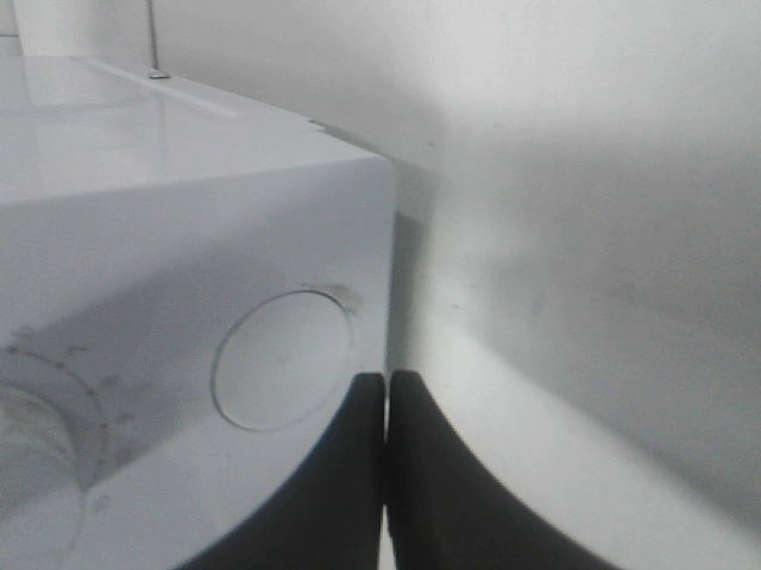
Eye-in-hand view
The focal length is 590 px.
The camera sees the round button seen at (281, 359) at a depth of 136 mm.
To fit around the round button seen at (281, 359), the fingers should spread 36 mm.
